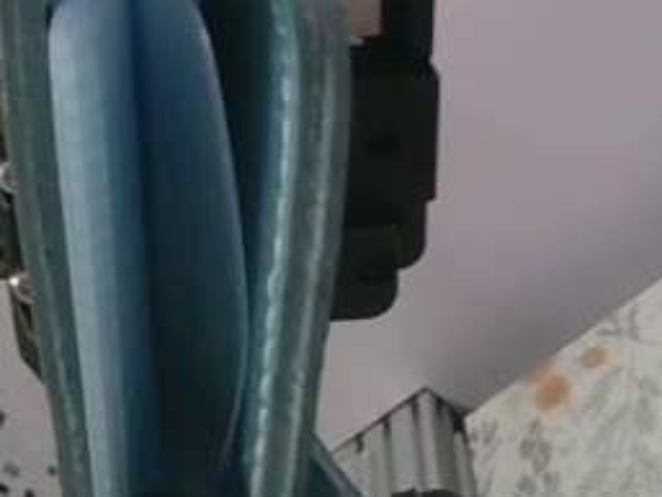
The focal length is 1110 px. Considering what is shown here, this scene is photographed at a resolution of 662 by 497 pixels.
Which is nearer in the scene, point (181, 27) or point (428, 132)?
point (181, 27)

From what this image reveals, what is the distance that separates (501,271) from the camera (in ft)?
2.78

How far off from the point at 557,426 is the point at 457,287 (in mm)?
136

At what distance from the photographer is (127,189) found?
0.08 m

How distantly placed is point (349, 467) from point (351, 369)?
8.1 centimetres

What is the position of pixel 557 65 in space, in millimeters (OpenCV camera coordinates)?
(153, -125, 751)

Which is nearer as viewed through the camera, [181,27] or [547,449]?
[181,27]

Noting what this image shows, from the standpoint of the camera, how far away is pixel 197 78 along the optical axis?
3.20 inches

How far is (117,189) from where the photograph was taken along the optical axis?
3.17 inches

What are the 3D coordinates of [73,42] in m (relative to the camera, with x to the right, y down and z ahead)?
(-0.018, -0.015, 0.077)

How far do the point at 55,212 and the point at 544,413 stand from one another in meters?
0.74

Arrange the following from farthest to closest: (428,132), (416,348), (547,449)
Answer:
(416,348) > (547,449) > (428,132)

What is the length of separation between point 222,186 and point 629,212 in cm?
76.7

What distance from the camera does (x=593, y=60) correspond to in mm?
748

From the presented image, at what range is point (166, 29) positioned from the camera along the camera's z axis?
8.0 centimetres

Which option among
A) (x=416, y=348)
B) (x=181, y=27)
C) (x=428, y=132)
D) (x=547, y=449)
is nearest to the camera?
(x=181, y=27)

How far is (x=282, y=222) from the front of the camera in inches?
3.27

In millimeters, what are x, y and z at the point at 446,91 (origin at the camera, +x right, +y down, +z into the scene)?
(79, -109, 762)

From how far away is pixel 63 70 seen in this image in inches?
3.07

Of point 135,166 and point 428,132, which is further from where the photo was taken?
point 428,132

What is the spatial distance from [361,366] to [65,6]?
0.83m

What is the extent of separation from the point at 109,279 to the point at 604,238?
0.78m

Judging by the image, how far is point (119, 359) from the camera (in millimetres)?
84
